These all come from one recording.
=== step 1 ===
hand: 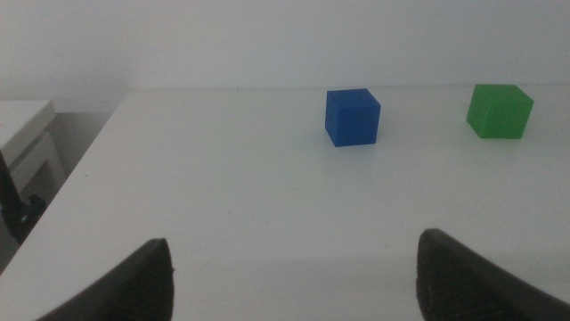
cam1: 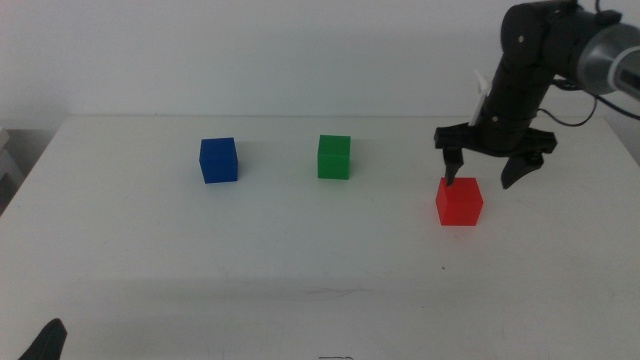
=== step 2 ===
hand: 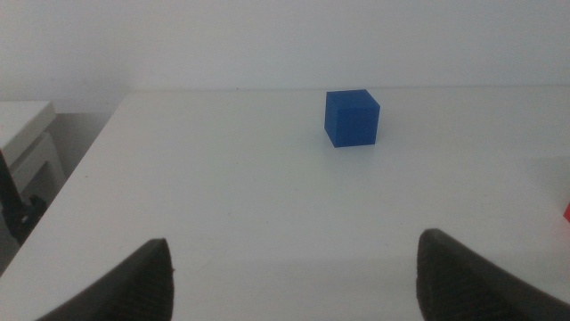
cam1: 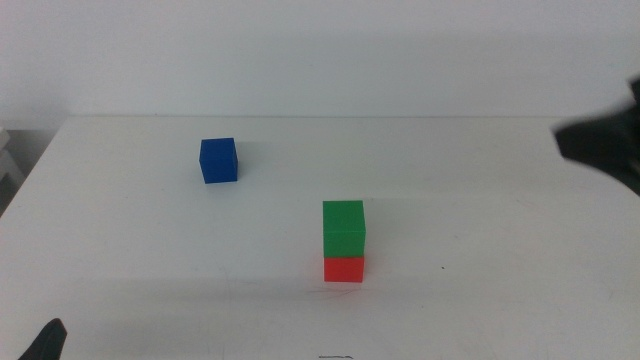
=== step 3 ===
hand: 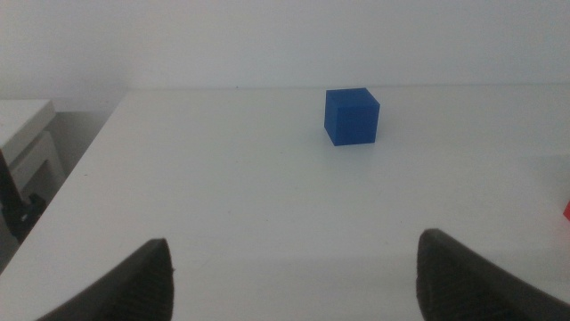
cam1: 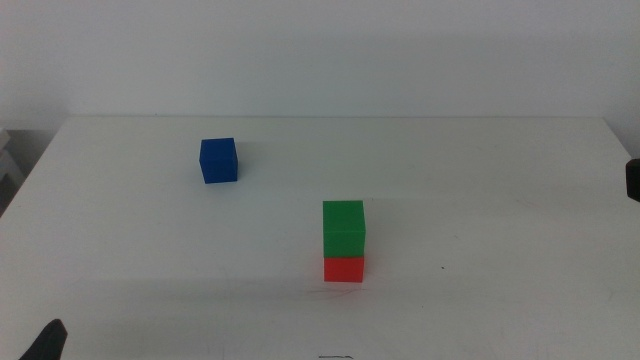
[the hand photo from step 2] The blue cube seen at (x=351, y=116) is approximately 2.5 inches in width.
